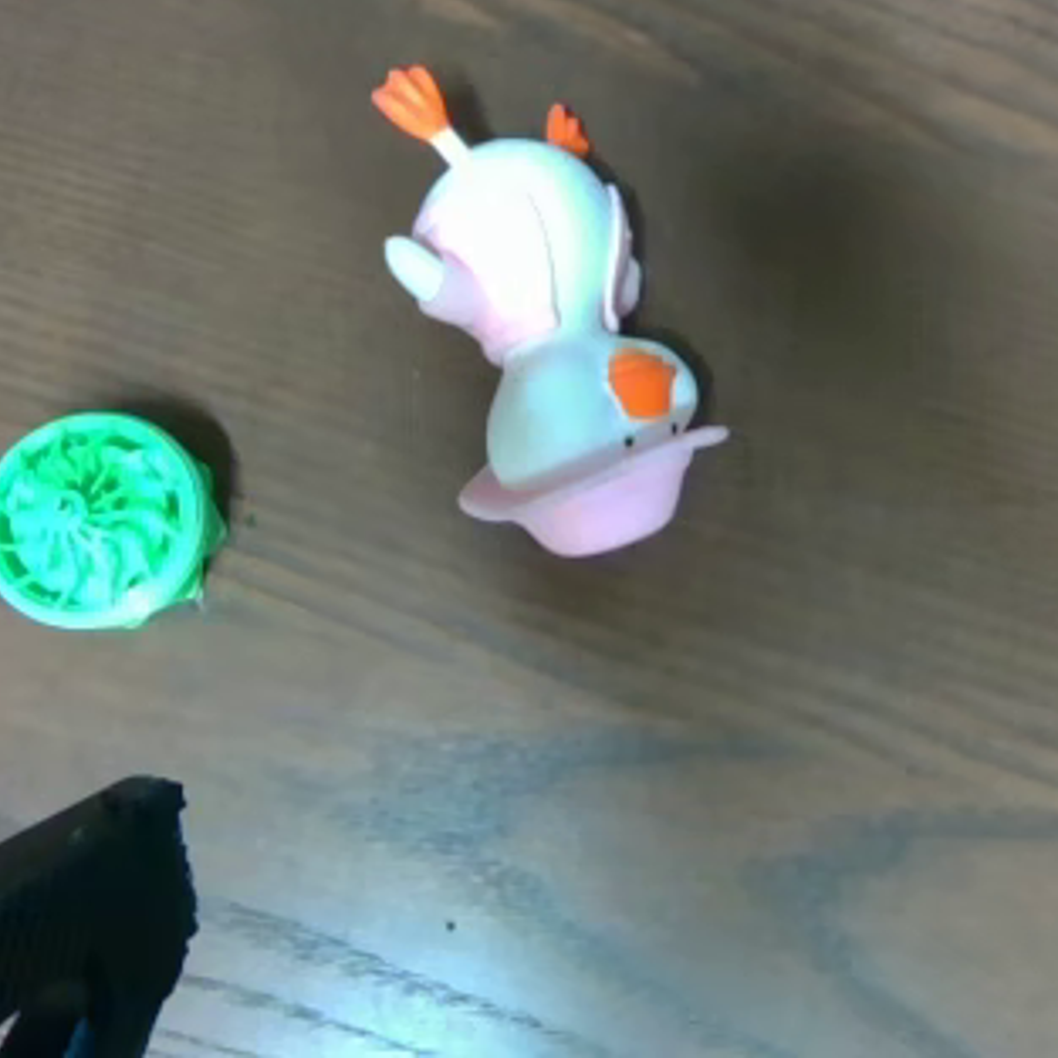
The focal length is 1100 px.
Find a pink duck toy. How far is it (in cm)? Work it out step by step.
Location: (512, 265)
Edge pixels: (494, 144), (616, 545)
Size in pixels = √((616 - 494)² + (545 - 144)²) = 419 px
Real size ≈ 10.1 cm
Depth = focal length × real size / size in pixels = 1100 × 10.1 / 419 = 26.5 cm
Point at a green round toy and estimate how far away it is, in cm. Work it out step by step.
Location: (99, 529)
Edge pixels: (101, 414), (101, 627)
Size in pixels = 627 - 414 = 213 px
Real size ≈ 5.1 cm
Depth = focal length × real size / size in pixels = 1100 × 5.1 / 213 = 26.3 cm
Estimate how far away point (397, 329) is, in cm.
30.3
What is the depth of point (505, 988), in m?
0.27
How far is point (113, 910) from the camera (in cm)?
8.7
